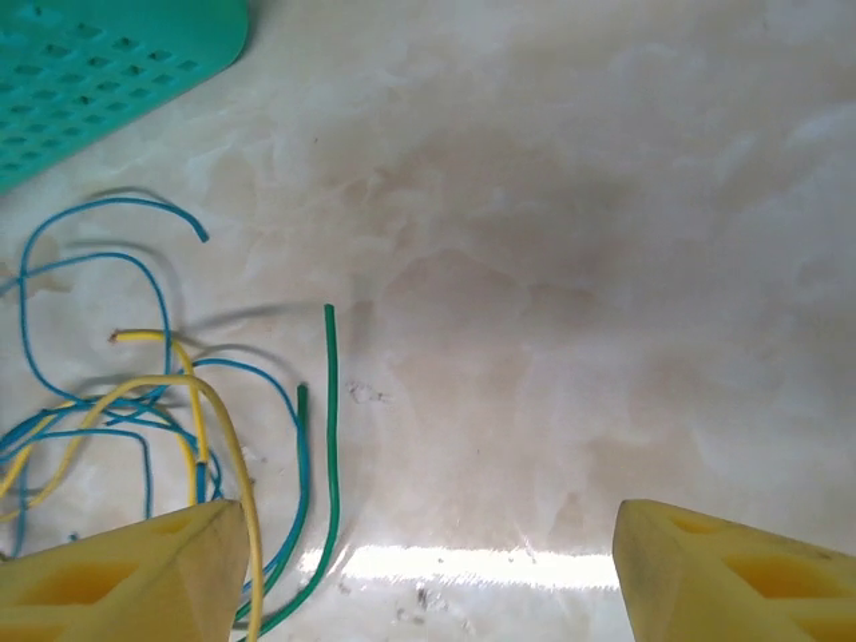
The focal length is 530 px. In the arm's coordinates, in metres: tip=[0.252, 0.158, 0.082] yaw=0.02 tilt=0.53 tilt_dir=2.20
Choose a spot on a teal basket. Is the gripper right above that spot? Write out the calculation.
Teal basket: at (87, 66)
Where the gripper would land: (505, 433)
Error right in the image ≈ -0.109 m
Error up in the image ≈ 0.107 m
Image right, in the arm's axes = (cos(yaw), sin(yaw)) = (cos(0.02), sin(0.02)) = (1.000, 0.020)
Image up, in the arm's axes = (-sin(yaw), cos(yaw)) = (-0.020, 1.000)
Move = error right × image right + error up × image up = -0.109 × (1.000, 0.020) + 0.107 × (-0.020, 1.000) = (-0.111, 0.105) m
Goal = tip + move = (0.252, 0.158) + (-0.111, 0.105) = (0.141, 0.263) m
Distance to move = √((-0.111)² + 0.105²) = 0.153 m
Lined up (within 0.02 m)? 0.153 ≥ 0.02, so no
